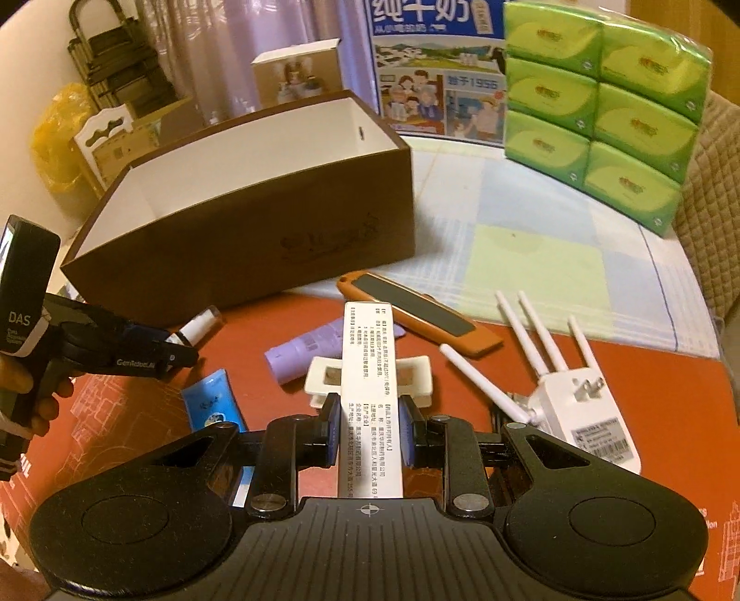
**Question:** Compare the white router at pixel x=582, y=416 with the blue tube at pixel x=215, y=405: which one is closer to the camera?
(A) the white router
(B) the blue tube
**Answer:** A

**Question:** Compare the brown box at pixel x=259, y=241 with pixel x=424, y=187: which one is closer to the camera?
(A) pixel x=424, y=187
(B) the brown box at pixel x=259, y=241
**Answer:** B

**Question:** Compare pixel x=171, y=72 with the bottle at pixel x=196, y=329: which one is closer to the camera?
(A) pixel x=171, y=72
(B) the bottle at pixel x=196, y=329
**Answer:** B

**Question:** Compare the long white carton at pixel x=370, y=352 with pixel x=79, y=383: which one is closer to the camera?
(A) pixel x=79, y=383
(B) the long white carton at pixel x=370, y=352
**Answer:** B

